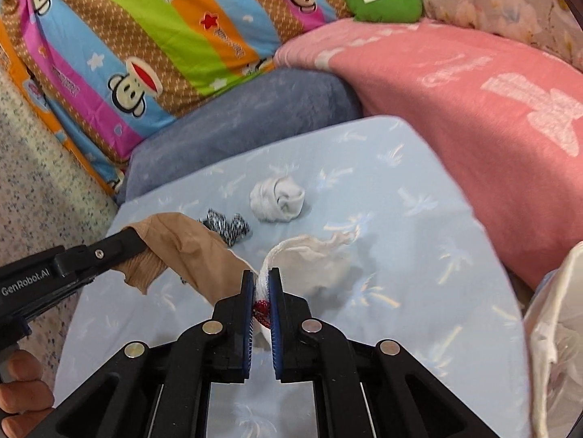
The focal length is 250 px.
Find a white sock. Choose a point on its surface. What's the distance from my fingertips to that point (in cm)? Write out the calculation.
Where the fingertips would meet: pixel (263, 287), depth ≈ 12.9 cm
White sock: pixel (276, 199), depth ≈ 29.1 cm
Ahead = object depth - fingertip depth = 29.1 - 12.9 = 16.2 cm
Right of the fingertips ≈ 1.6 cm
Down from the fingertips ≈ -5.9 cm
Straight-line distance = √(ahead² + right² + down²) = √(16.2² + 1.6² + (-5.9)²) = 17.3 cm
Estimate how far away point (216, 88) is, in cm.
85.7
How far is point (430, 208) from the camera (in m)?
0.234
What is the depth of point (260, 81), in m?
0.831
